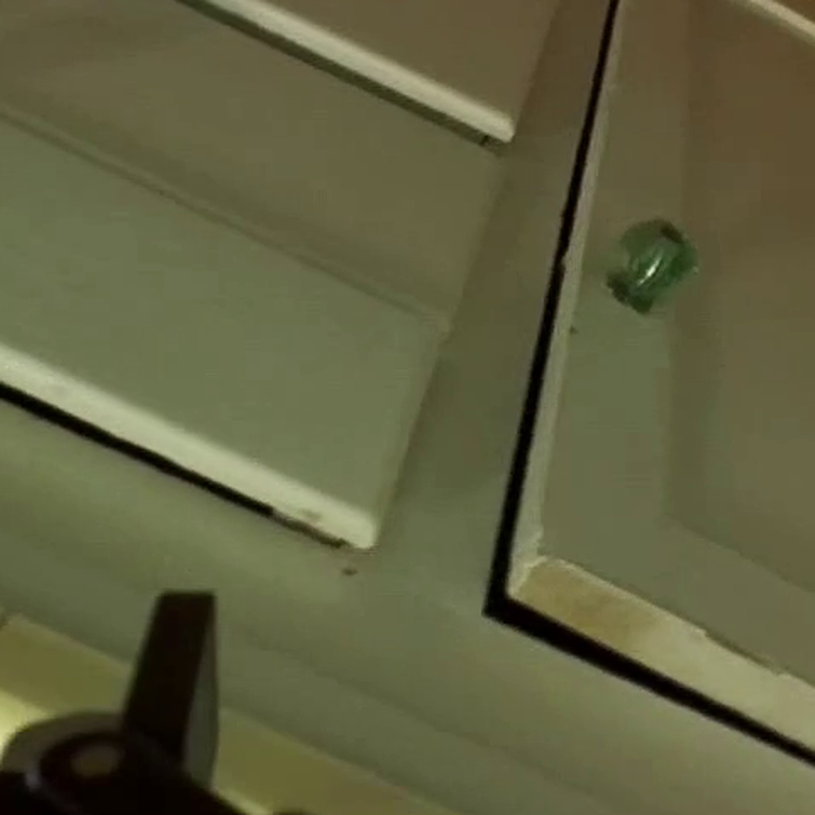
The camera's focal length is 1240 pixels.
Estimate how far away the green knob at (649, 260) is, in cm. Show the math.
True span ≈ 3.4 cm
Endpoints: (612, 296), (680, 231)
Span in pixels = √((680 - 612)² + (296 - 231)²) = 94 px
Depth = focal length × true span / span in pixels = 1240 × 3.4 / 94 = 44.9 cm
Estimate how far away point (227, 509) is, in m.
0.341
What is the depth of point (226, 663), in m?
0.303
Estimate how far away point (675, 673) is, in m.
0.356
